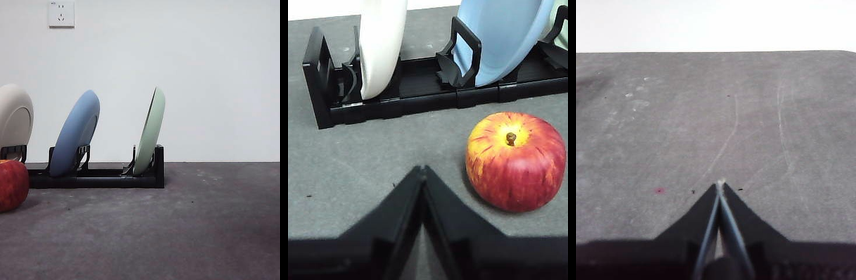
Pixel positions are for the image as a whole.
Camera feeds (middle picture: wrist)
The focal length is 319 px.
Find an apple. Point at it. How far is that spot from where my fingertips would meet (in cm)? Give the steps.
Where the fingertips would meet: pixel (423, 188), depth ≈ 12.3 cm
Apple: pixel (514, 160), depth ≈ 21.9 cm
Ahead = object depth - fingertip depth = 21.9 - 12.3 = 9.6 cm
Right of the fingertips ≈ 6.3 cm
Down from the fingertips ≈ 0.4 cm
Straight-line distance = √(ahead² + right² + down²) = √(9.6² + 6.3² + 0.4²) = 11.5 cm
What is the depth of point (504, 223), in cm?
24.6
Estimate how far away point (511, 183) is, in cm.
22.0
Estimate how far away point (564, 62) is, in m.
0.43
